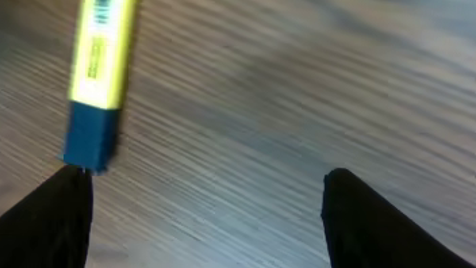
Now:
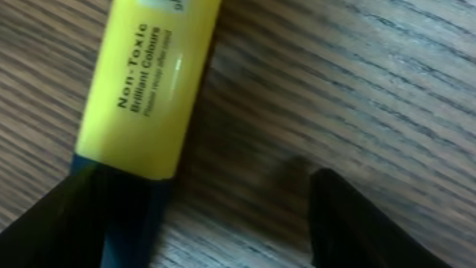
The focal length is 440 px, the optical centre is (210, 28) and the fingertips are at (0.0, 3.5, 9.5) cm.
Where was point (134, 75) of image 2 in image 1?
[92, 61]
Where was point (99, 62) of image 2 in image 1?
[76, 57]
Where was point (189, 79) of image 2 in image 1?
[118, 60]
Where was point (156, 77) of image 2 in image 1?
[102, 61]
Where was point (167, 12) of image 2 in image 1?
[103, 30]
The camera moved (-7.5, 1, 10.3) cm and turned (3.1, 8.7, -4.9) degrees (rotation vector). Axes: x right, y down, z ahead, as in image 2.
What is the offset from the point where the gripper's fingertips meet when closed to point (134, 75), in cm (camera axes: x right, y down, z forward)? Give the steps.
Same point in image 1: (92, 61)
Lens distortion: small
With the camera's turn undone = (92, 61) rotated by (-3.1, -8.7, 4.9) degrees = (12, 74)
Parallax in x = 12 − 134 = -122 px
Pixels from centre = 12 − 210 = -198 px
Depth = (focal length × move right − pixels from centre × move ahead) / parallax = (440 × (-7.5) − (-198) × 10.3) / (-122) = (-3300 − (-2039.4)) / (-122) = -1260.6 / (-122) = 10.3 cm
Right of the camera = (x − centre x) × depth / focal length = (134 − 210) × 10.3 / 440 = -1.8 cm
Down from the camera = (y − centre y) × depth / focal length = (75 − 28) × 10.3 / 440 = 1.1 cm
From the fingertips = (right, down, depth) − fingertips = (-1.8, 1.1, 10.3) − (0.0, 3.5, 9.5) = (-1.8, -2.4, 0.8) cm
If I closed now, would that point be between the fingertips? no
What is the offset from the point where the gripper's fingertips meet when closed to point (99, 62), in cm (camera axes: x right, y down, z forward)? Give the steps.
Same point in image 1: (76, 57)
Lens distortion: small
With the camera's turn undone = (76, 57) rotated by (-3.1, -8.7, 4.9) degrees = (-5, 68)
Parallax in x = -5 − 99 = -104 px
Pixels from centre = -5 − 210 = -215 px
Depth = (focal length × move right − pixels from centre × move ahead) / parallax = (440 × (-7.5) − (-215) × 10.3) / (-104) = (-3300 − (-2214.5)) / (-104) = -1085.5 / (-104) = 10.4 cm
Right of the camera = (x − centre x) × depth / focal length = (99 − 210) × 10.4 / 440 = -2.6 cm
Down from the camera = (y − centre y) × depth / focal length = (62 − 28) × 10.4 / 440 = 0.8 cm
From the fingertips = (right, down, depth) − fingertips = (-2.6, 0.8, 10.4) − (0.0, 3.5, 9.5) = (-2.6, -2.7, 0.9) cm
If I closed now, would that point be between the fingertips? no
